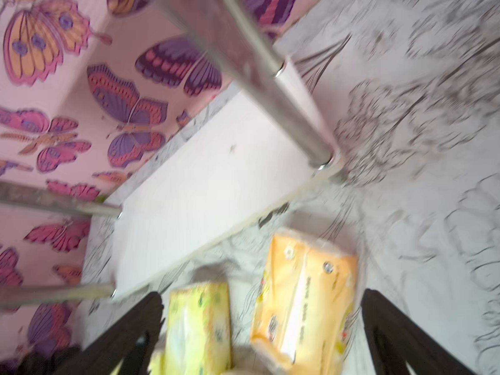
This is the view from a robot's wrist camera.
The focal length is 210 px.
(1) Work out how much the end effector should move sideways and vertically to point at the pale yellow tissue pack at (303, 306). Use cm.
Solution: 4.4 centimeters right; 12.7 centimeters down
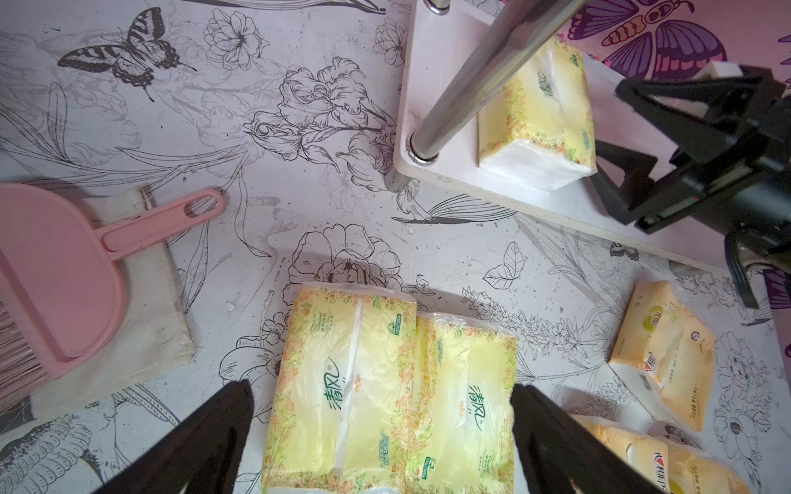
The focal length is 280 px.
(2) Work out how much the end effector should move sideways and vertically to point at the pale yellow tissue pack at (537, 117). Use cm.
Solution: 11.7 centimeters right; 7.2 centimeters up
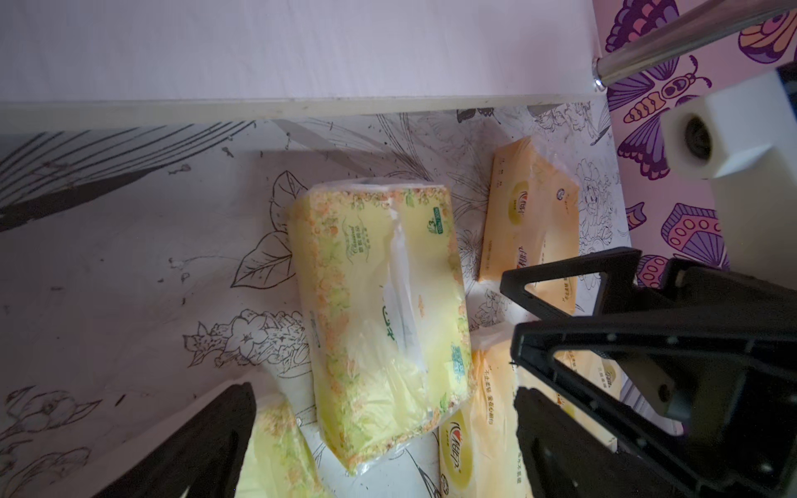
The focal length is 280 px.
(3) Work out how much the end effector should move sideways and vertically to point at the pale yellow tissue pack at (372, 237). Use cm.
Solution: 0.7 centimeters left; 3.2 centimeters up
